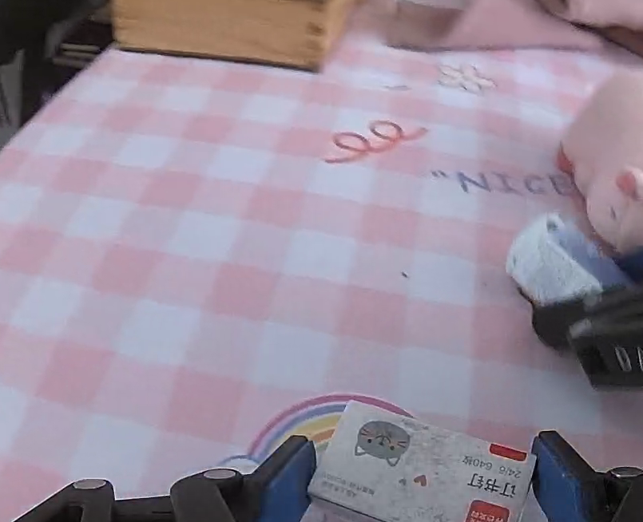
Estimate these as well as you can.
1. Quick check: how far is the spot at pixel x=175, y=144 from the pink checked tablecloth located at x=171, y=231? Round it.
7 cm
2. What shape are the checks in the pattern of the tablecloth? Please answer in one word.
Square
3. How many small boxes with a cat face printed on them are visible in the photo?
There is one small box with a cat face printed on it.
4. Camera-wise, the pink checked tablecloth located at x=171, y=231 or the spot at pixel x=175, y=144, which is closer?
I'd say the pink checked tablecloth located at x=171, y=231.
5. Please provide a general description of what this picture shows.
The picture shows a gripper holding a small white box with a cat face on it above a pink and white checked tablecloth, with a pink plush toy, another gripper and a wooden object also in view.
